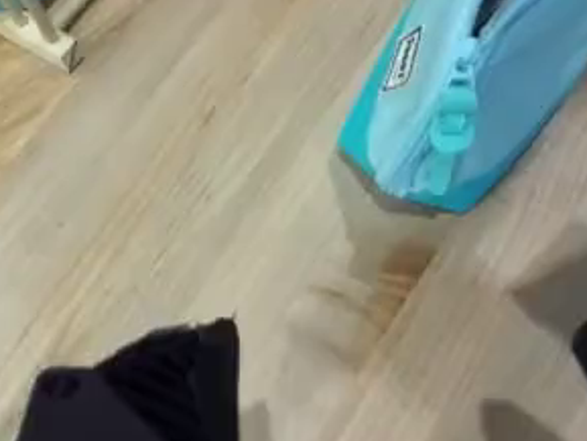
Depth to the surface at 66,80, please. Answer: 43.6 centimetres
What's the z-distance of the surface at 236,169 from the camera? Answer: 40.2 centimetres
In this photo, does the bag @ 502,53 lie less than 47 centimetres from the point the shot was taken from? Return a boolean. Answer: True
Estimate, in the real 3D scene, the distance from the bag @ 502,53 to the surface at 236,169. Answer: 14.8 centimetres
